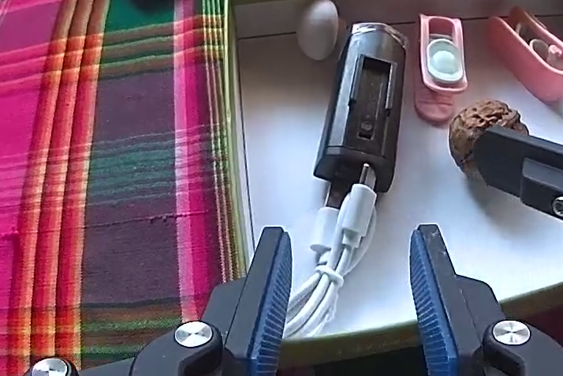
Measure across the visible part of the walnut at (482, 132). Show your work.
Actual size ≈ 2.8 cm
Edge pixels: (453, 159), (510, 107)
Size in pixels = √((510 − 453)² + (159 − 107)²) = 77 px
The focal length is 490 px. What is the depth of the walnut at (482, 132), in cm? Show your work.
Depth = focal length × actual size / size in pixels = 490 × 2.8 / 77 = 17.8 cm
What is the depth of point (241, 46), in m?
0.213
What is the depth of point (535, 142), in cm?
12.6
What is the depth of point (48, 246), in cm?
15.0
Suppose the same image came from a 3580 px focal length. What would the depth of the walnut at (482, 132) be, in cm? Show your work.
Depth = focal length × actual size / size in pixels = 3580 × 2.8 / 77 = 130.2 cm
